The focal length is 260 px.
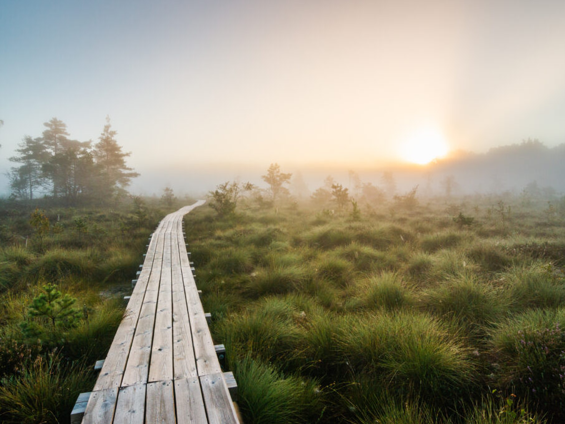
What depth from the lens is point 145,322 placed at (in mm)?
4227

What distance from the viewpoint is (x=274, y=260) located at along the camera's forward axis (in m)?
8.07

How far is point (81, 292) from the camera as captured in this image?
19.8 feet

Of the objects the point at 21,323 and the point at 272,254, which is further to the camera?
the point at 272,254

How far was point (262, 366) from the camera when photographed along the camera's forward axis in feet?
10.6

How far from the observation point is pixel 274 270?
22.6ft

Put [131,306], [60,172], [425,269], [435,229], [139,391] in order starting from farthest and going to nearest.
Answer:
[60,172] → [435,229] → [425,269] → [131,306] → [139,391]

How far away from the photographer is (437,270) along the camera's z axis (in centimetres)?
678

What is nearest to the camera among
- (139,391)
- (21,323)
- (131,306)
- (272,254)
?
(139,391)

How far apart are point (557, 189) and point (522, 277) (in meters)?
104

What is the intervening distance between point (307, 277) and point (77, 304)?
16.5 ft

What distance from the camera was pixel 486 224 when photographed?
1467 centimetres

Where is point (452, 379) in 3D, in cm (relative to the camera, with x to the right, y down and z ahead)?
(197, 196, 309)

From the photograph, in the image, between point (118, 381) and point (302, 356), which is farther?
point (302, 356)

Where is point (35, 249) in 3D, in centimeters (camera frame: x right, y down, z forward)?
(-877, 134, 914)

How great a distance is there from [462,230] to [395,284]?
9163 mm

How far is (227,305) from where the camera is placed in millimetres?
5419

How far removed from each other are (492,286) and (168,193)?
37317mm

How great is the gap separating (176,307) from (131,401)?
7.70ft

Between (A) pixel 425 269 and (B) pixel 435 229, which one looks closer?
(A) pixel 425 269

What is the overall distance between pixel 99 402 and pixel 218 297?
3375 mm

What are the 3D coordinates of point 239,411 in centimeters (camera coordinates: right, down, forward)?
(-46, 210, 274)

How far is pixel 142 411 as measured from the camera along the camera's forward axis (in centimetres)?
241
